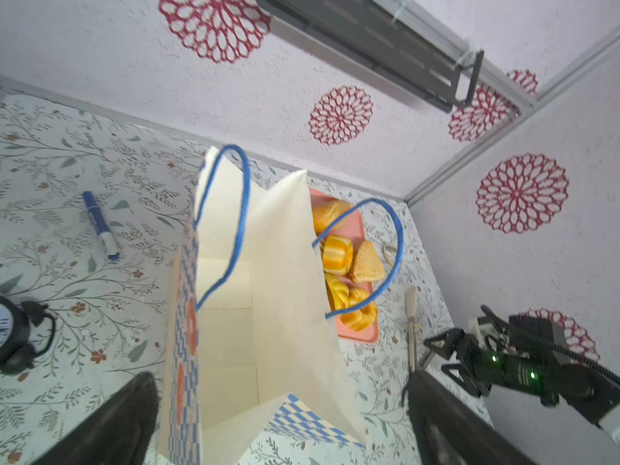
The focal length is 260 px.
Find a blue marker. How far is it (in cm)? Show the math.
Location: (96, 216)
Edge pixels: (84, 192), (116, 260)
Apparent span = √((116 − 84)² + (260 − 192)²) = 75 px
Actual span ≈ 13.2 cm
Distance from the camera = focal length × actual span / apparent span = 260 × 13.2 / 75 = 45.8 cm
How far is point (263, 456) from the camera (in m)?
0.42
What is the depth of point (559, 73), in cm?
64.0
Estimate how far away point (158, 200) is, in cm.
53.6
